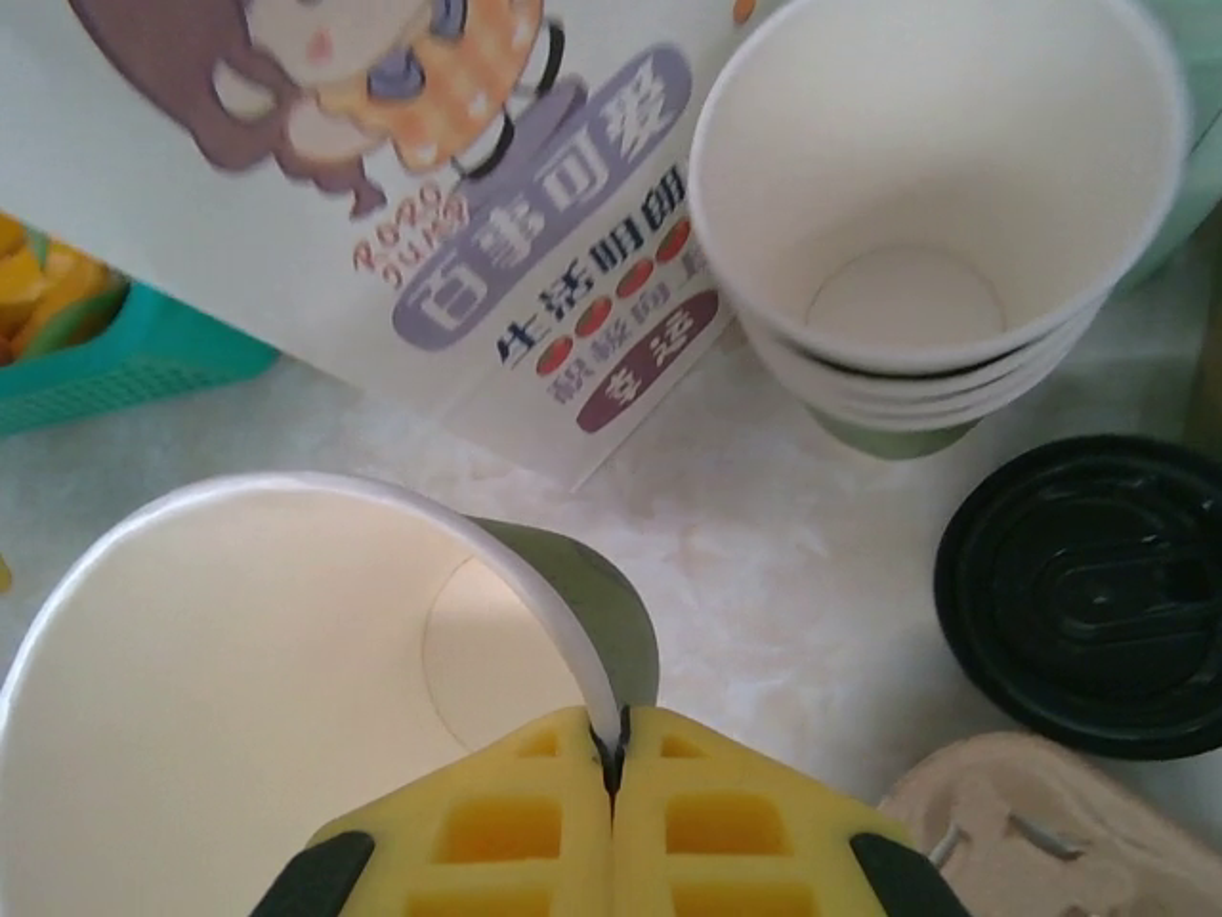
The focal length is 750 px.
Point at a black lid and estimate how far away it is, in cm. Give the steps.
Position in the image: (1079, 562)
Endpoints: (1078, 440), (1078, 747)
Apparent size = 747 - 440 = 307 px
Physical size ≈ 8.8 cm
Distance from the camera = focal length * physical size / apparent size = 750 * 8.8 / 307 = 21.5 cm
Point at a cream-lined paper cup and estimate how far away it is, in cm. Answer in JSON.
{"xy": [277, 648], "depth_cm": 13.4}
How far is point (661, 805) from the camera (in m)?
0.068
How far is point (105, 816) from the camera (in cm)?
10.9
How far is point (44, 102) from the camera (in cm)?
10.3
